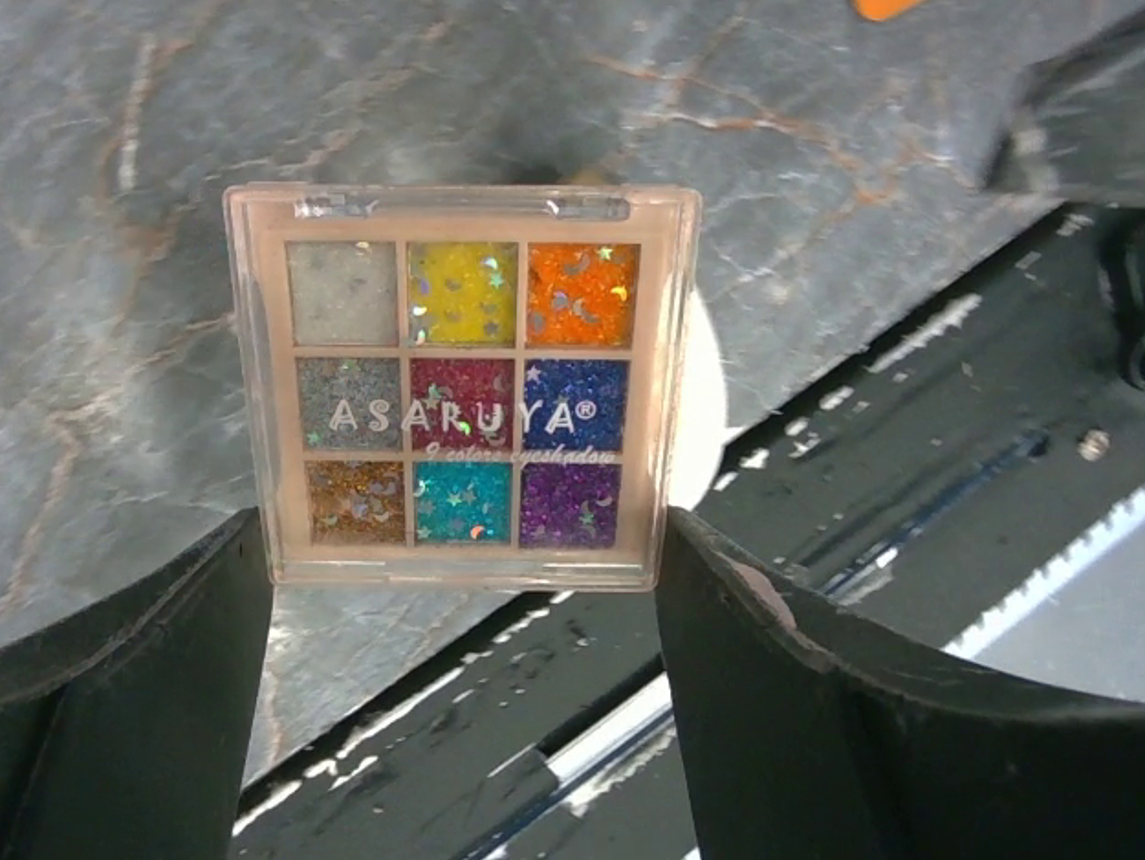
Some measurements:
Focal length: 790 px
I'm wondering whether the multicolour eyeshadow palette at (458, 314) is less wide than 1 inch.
no

